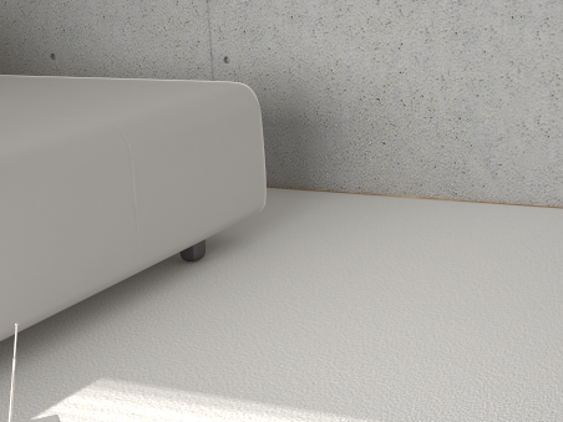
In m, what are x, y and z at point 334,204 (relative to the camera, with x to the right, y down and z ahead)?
(0.19, -0.02, 4.05)

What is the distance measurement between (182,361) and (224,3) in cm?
193

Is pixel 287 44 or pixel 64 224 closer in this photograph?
pixel 64 224

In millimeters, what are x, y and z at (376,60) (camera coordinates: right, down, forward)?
(348, -553, 4013)

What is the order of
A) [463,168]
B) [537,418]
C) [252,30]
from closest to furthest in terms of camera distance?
[537,418], [463,168], [252,30]

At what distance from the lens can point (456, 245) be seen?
11.3 ft

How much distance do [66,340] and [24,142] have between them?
20.5 inches

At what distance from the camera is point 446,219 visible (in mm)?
3749

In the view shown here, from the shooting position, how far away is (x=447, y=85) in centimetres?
390

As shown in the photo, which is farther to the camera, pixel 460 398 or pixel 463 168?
pixel 463 168

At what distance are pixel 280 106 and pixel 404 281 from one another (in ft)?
4.30

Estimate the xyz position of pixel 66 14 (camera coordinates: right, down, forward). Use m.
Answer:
(-0.89, -0.82, 4.67)

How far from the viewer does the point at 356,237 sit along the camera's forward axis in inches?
143

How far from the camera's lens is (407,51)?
3.94 metres

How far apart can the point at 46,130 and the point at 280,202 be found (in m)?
1.35

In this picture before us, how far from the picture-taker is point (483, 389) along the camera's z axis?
2429 millimetres

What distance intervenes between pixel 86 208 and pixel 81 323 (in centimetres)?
34

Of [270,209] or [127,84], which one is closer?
[127,84]

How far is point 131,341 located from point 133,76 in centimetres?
192

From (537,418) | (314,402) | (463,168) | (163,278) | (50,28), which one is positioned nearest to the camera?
(537,418)

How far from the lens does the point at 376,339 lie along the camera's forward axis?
9.06ft

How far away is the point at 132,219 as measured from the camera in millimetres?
3052

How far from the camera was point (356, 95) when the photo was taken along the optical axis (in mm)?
4089
